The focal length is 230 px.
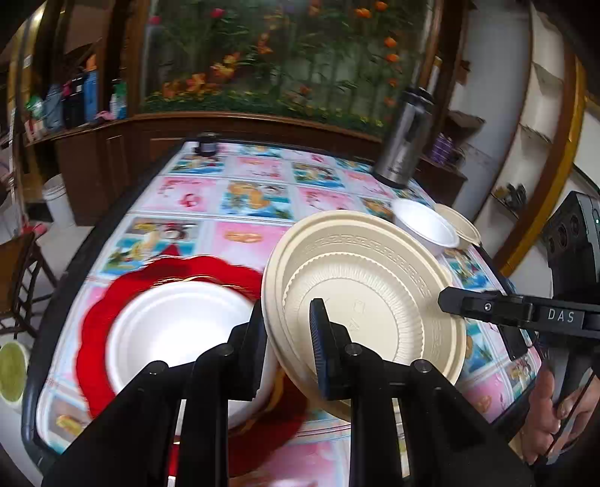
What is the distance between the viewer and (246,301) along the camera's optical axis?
0.192 m

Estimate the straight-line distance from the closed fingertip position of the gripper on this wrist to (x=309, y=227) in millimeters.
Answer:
54

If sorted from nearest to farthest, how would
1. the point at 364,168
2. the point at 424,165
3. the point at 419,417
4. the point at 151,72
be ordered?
the point at 419,417, the point at 364,168, the point at 151,72, the point at 424,165

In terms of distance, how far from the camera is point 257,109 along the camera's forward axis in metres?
1.192

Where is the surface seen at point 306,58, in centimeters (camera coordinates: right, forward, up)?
(10.4, 102.2, 109.5)

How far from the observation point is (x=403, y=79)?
3.641ft

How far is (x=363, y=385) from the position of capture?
60 mm

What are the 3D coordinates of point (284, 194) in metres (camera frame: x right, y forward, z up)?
(-0.008, 0.450, 0.100)

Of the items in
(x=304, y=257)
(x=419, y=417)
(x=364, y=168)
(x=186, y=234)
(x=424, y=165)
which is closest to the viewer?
(x=419, y=417)

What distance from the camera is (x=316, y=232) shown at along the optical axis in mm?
154

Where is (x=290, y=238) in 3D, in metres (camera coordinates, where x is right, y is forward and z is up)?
(0.001, 0.138, 0.005)

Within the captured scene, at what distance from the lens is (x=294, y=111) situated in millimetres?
1223

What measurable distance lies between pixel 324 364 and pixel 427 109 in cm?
66.6

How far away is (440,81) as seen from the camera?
1.092m

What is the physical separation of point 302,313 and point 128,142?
153.7cm

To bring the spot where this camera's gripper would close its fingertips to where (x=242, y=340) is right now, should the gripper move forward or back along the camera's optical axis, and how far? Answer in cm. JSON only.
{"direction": "back", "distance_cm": 4.2}

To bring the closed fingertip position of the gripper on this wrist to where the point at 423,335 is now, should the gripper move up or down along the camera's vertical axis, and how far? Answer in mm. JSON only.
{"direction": "down", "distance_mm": 34}

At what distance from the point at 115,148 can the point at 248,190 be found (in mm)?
1253

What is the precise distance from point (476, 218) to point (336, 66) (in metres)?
1.295

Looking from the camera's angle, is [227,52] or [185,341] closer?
[185,341]

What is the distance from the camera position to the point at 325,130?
124.5 cm

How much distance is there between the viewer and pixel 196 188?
41.8 centimetres

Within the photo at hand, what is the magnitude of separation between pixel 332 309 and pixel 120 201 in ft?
1.356

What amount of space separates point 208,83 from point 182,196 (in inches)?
42.57

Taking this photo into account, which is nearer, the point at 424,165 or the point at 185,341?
the point at 185,341

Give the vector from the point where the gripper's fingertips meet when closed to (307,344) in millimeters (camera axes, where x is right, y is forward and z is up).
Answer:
(12, 6, -27)

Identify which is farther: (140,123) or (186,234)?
(140,123)
